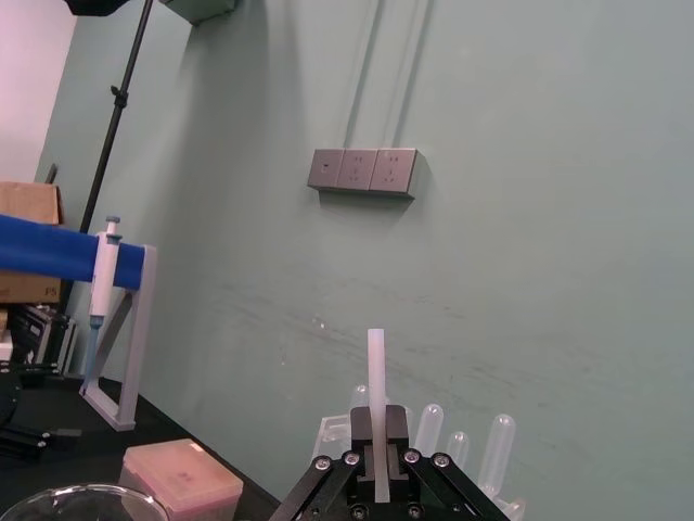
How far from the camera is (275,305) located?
3.271 feet

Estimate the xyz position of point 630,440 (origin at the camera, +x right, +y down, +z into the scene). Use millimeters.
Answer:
(371, 229, 562)

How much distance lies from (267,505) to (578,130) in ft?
2.315

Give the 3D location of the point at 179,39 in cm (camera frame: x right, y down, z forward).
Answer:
(-60.9, -80.7, 149.9)

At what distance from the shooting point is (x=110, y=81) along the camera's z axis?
6.128 feet

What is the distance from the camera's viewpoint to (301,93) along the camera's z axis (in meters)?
1.066

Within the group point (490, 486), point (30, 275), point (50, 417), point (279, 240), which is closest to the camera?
point (490, 486)

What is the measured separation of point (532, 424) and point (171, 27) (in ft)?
5.620

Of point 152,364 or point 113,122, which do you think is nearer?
point 113,122

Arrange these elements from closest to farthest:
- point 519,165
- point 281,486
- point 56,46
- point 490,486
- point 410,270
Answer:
1. point 490,486
2. point 519,165
3. point 410,270
4. point 281,486
5. point 56,46

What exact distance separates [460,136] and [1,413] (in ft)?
2.463

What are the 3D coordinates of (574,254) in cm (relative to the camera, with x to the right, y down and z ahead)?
(33.7, -2.0, 64.3)

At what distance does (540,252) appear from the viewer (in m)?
0.672

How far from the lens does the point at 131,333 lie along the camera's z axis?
0.648 m

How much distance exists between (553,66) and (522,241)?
300mm

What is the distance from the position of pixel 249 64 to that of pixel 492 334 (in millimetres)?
1012

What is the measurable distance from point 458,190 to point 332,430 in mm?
546

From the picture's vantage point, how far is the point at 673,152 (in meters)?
0.590

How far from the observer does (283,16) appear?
1.164 meters

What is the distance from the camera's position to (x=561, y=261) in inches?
25.69

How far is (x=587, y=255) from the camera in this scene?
633 millimetres

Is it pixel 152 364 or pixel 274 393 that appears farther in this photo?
pixel 152 364

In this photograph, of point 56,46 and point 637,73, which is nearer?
point 637,73
